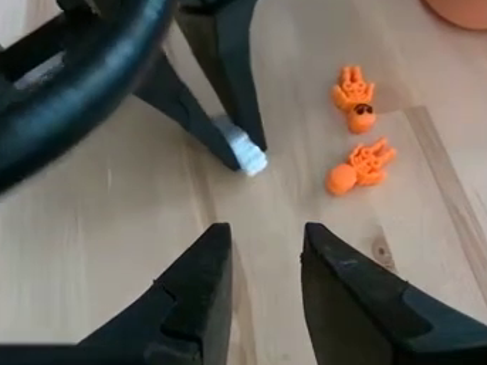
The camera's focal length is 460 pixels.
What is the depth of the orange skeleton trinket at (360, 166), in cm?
21.8
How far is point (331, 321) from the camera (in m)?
0.084
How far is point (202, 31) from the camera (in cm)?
17.8
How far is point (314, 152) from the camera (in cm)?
22.3
